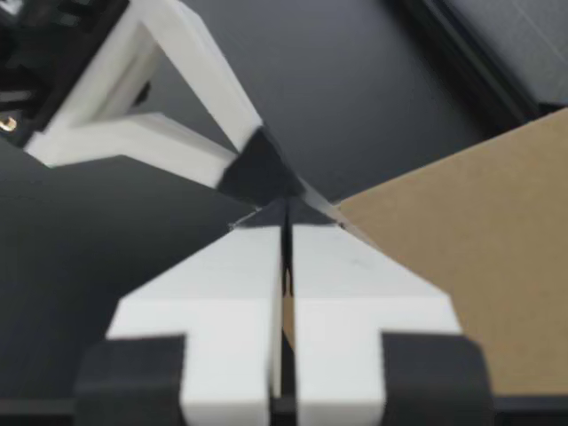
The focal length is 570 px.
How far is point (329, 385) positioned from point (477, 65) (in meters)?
0.359

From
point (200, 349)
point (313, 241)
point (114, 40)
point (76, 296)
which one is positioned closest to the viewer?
point (200, 349)

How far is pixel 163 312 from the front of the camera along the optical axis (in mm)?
66

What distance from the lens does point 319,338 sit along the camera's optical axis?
6.2 cm

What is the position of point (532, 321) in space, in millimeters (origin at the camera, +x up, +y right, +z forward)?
(-34, 84, 188)

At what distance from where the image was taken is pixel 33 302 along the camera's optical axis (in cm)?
31.8

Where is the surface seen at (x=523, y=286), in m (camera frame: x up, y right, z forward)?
(-0.022, 0.082, 0.192)

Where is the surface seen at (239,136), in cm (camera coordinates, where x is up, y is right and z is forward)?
(2.7, -1.3, 18.0)

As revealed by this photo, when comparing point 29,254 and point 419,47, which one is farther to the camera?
point 419,47

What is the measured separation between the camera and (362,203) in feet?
0.655

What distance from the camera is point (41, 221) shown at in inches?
13.45

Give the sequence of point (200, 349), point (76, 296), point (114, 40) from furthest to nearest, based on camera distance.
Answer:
point (76, 296), point (114, 40), point (200, 349)

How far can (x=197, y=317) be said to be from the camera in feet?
0.215

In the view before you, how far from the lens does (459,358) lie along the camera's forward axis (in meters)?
0.059

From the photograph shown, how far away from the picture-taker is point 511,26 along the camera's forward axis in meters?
0.382

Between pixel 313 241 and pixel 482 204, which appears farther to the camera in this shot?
pixel 482 204

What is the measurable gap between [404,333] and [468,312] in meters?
0.137

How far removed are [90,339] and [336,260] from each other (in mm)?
260

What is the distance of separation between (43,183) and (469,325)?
0.903 ft

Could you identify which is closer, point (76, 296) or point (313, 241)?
point (313, 241)

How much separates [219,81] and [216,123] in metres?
0.207

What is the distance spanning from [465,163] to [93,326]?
21.7 centimetres

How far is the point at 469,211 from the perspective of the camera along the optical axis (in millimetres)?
201
